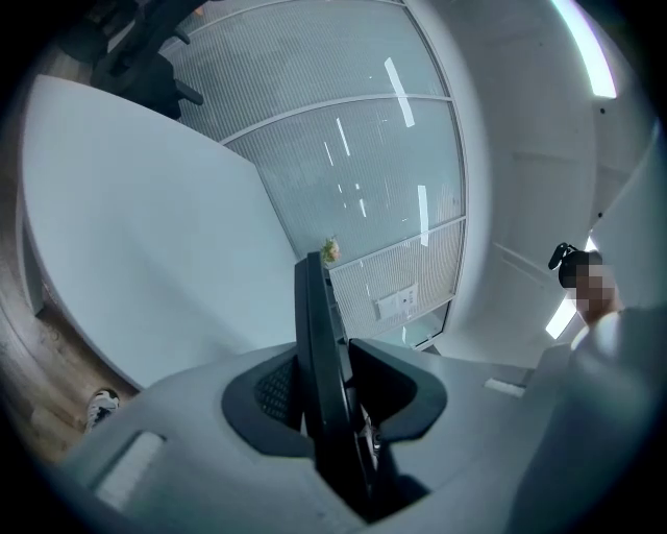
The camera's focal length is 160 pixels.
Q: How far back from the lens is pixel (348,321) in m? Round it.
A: 1.6 meters
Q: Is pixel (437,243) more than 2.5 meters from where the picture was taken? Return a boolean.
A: false
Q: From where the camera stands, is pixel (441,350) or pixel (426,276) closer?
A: pixel (426,276)
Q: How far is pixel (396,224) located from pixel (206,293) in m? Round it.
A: 1.3 meters
